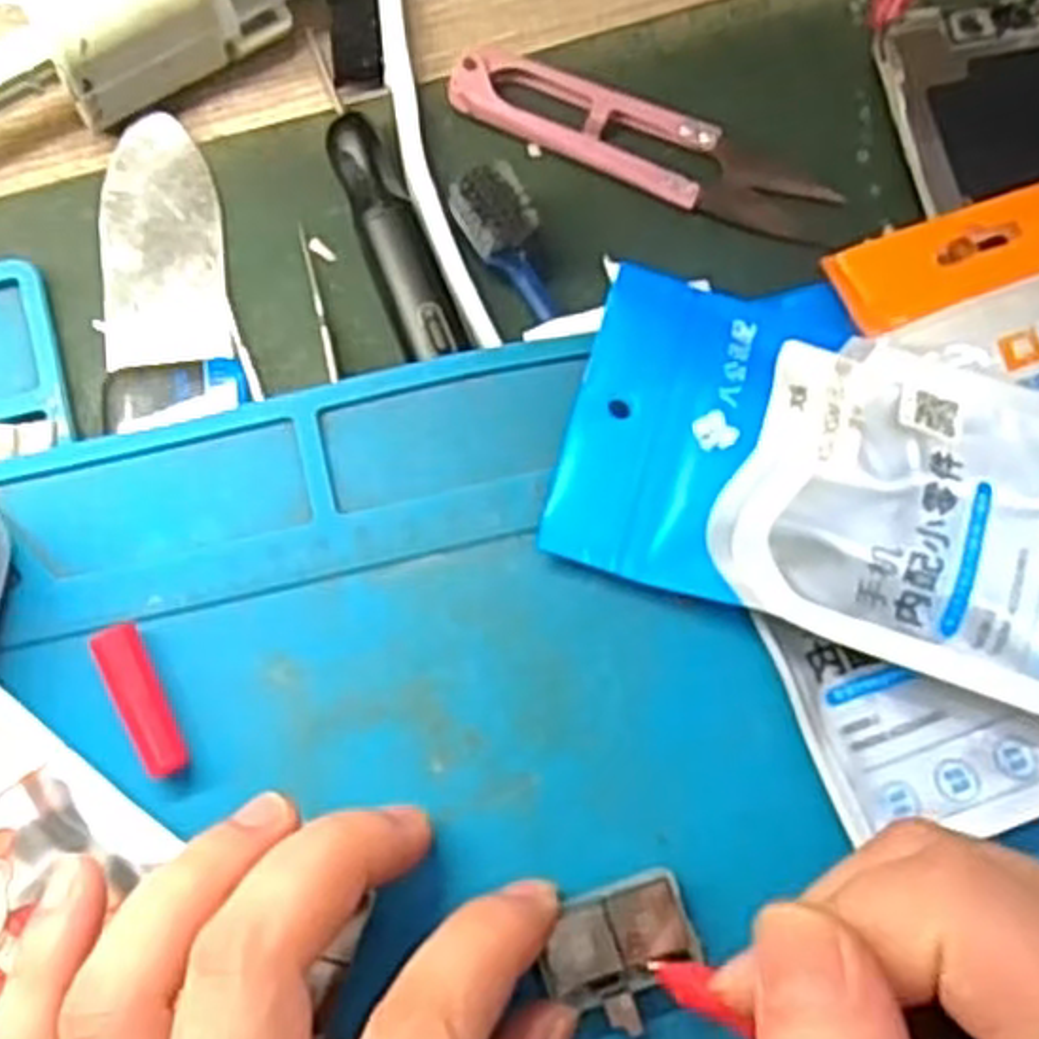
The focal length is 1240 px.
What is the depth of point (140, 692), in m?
0.261
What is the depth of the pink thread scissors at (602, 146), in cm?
31.0
